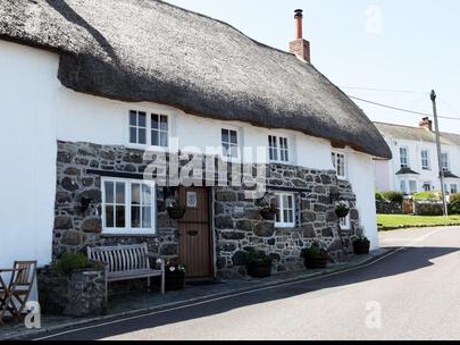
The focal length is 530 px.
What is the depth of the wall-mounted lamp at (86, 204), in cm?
997.7
